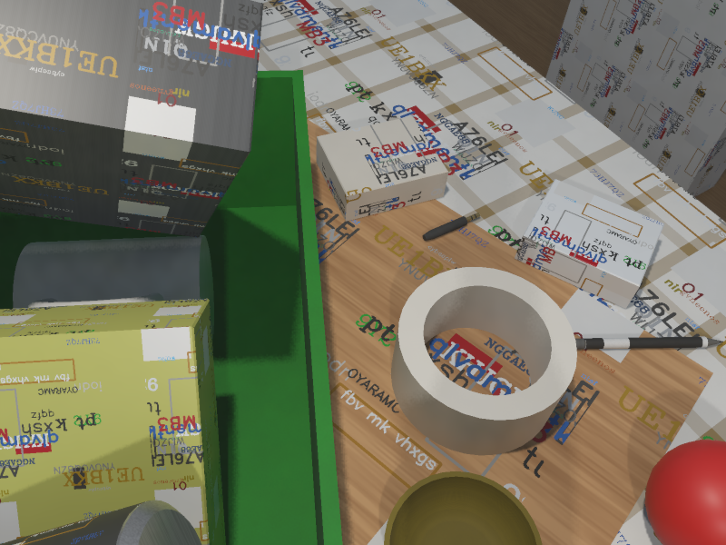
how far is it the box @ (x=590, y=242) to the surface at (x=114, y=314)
~32.8 cm
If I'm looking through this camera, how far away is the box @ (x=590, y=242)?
~48.1 cm
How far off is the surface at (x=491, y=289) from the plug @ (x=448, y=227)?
~9.5 cm
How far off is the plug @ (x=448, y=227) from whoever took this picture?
~51.1 cm
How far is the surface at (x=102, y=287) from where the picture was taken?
~38.2 cm
